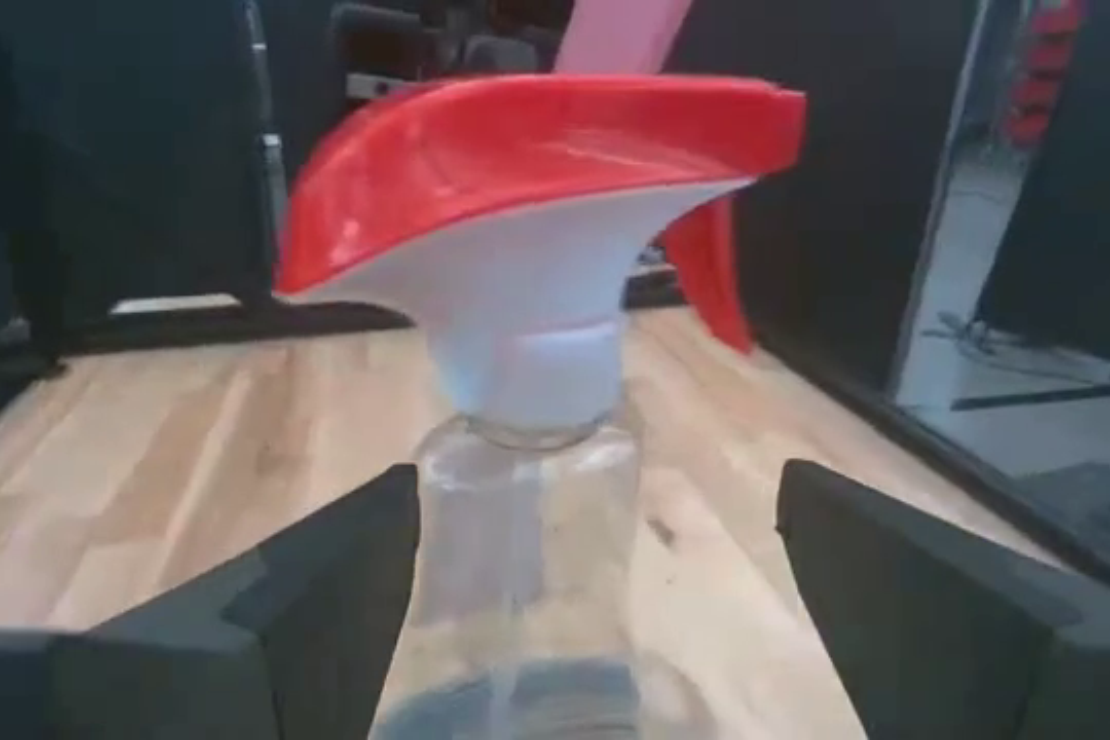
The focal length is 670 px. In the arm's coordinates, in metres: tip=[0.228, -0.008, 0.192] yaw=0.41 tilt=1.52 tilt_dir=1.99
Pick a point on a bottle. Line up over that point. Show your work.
Bottle: pixel (525, 371)
Spot straight below the gripper: below the picture
Offset right in the picture ≈ -0.013 m
Offset up in the picture ≈ 0.022 m
Picture right, in the arm's axes = (cos(yaw), sin(yaw)) = (cos(0.41), sin(0.41)) = (0.917, 0.399)
Picture up, in the arm's axes = (-sin(yaw), cos(yaw)) = (-0.399, 0.917)
Move = offset right × picture right + offset up × picture up = -0.013 × (0.917, 0.399) + 0.022 × (-0.399, 0.917) = (-0.021, 0.015) m
Target = tip + move = (0.228, -0.008) + (-0.021, 0.015) = (0.207, 0.007) m
Distance to move = √((-0.021)² + 0.015²) = 0.026 m
Already lined up (within 0.02 m)? 0.026 ≥ 0.02, so no
